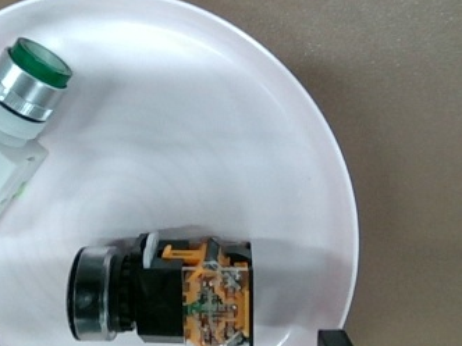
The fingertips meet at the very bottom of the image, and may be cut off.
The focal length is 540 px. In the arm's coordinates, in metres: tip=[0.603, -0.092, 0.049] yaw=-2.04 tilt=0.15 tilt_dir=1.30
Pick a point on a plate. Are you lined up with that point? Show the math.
Plate: pixel (182, 129)
Spot straight below the gripper: (173, 303)
Error right in the image ≈ 0.001 m
Error up in the image ≈ 0.059 m
Image right, in the arm's axes = (cos(yaw), sin(yaw)) = (cos(-2.04), sin(-2.04)) = (-0.452, -0.892)
Image up, in the arm's axes = (-sin(yaw), cos(yaw)) = (0.892, -0.452)
Move = error right × image right + error up × image up = 0.001 × (-0.452, -0.892) + 0.059 × (0.892, -0.452) = (0.052, -0.028) m
New position = tip + move = (0.603, -0.092) + (0.052, -0.028) = (0.655, -0.120) m
Distance to move = √(0.052² + (-0.028)²) = 0.059 m
Lined up (within 0.02 m)? 0.059 ≥ 0.02, so no
